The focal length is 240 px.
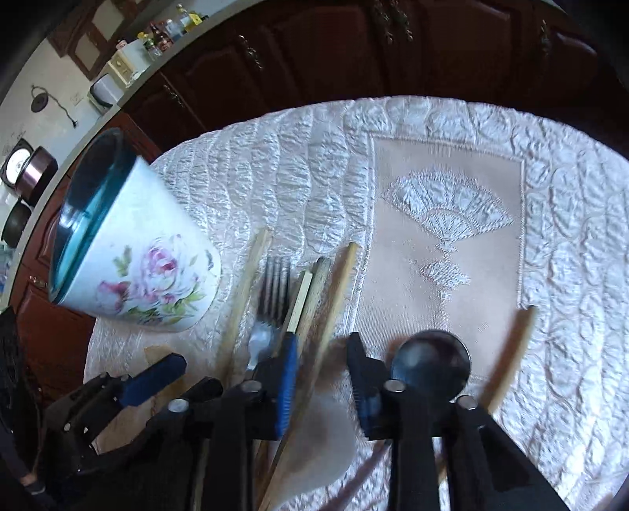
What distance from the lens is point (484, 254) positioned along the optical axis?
0.111 meters

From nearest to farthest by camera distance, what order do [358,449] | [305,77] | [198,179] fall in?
[358,449], [198,179], [305,77]

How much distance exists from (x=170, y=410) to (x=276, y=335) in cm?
8.3

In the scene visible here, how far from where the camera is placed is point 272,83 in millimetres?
575

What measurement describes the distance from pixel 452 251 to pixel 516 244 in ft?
0.138

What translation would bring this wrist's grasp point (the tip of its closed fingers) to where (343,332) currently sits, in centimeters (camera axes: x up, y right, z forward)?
(0.8, 1.3, 0.0)

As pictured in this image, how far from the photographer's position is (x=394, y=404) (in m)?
0.070

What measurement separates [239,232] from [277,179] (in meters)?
0.054

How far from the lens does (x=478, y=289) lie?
109 mm

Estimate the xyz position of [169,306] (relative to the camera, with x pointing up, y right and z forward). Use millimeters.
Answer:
(-18, -101, 143)

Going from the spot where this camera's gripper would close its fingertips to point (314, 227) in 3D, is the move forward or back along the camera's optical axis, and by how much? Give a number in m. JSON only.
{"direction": "forward", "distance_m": 0.029}

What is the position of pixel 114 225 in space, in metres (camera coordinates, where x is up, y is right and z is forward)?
(0.027, -0.102, 0.088)

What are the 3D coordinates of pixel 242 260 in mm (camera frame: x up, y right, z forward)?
(14, -57, 179)

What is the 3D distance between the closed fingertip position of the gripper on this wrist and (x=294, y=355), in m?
0.023

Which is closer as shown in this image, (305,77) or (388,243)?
(388,243)

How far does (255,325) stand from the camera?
15.2 centimetres

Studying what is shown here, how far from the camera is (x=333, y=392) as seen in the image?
0.117 m

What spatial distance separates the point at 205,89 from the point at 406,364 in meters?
0.984

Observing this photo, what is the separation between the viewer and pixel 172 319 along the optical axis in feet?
0.505

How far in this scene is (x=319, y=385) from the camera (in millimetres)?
122

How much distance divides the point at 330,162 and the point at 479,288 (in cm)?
12.2

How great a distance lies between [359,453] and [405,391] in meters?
0.056

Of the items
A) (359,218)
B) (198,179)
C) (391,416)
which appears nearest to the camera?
(391,416)

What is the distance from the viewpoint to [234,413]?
0.212ft

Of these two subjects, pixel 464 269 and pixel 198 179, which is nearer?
pixel 464 269

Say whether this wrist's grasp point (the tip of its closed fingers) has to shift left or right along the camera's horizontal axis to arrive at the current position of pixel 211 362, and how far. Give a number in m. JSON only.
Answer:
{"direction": "left", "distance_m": 0.075}
